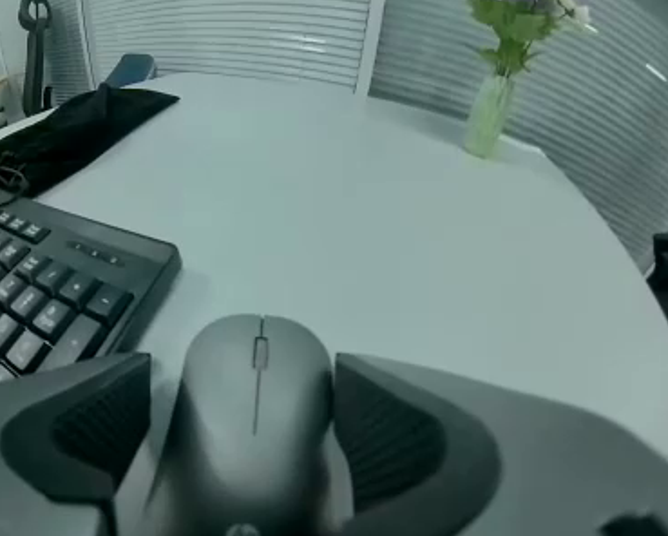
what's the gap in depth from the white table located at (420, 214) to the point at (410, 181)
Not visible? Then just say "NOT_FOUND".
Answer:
4.4 centimeters
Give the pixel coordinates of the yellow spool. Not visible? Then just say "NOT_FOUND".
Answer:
NOT_FOUND
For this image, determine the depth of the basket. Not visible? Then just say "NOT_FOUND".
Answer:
NOT_FOUND
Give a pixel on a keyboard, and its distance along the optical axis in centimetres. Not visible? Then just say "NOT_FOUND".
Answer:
(6, 279), 7.3 centimeters
